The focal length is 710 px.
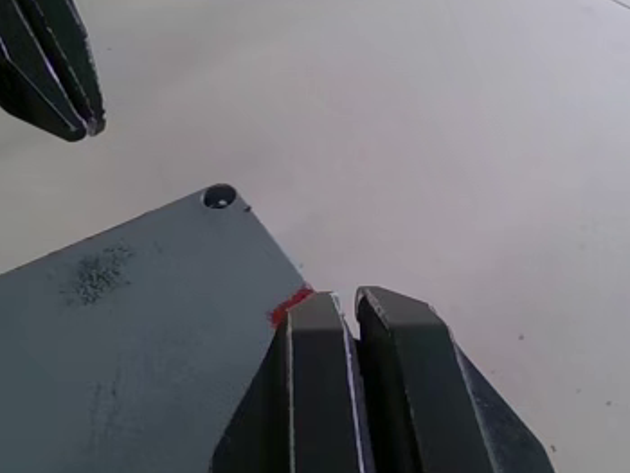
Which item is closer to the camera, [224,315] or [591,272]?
[224,315]

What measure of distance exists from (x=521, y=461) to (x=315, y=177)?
0.183 metres

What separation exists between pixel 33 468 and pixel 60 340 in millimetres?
26

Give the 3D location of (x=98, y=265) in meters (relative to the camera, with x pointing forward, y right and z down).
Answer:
(0.140, -0.044, 0.006)

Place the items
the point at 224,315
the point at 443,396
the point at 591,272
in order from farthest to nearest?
the point at 591,272, the point at 224,315, the point at 443,396

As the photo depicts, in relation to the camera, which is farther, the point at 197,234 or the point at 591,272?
the point at 591,272

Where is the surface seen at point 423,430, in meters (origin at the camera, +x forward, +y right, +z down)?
(0.065, 0.010, 0.018)

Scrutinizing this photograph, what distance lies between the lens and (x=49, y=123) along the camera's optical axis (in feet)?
0.460

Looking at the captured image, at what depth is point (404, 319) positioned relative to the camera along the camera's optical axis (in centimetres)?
8.1

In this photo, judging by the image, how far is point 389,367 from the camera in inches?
2.94

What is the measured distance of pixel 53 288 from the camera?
136 mm

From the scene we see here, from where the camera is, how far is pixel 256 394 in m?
0.078

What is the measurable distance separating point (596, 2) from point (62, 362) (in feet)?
0.907

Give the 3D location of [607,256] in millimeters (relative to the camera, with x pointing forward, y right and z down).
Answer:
(210, 86, 6)

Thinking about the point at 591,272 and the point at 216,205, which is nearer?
the point at 216,205

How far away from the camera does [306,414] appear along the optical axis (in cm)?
6.7

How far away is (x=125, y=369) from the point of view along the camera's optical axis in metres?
0.122

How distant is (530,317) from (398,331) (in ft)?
0.425

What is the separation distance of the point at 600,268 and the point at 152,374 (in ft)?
0.461

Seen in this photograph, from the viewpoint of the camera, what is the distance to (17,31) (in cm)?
13.8

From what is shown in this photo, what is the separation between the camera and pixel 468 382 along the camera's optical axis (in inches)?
2.82

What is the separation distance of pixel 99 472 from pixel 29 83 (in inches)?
2.98

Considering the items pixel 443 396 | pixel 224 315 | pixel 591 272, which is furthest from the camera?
pixel 591 272
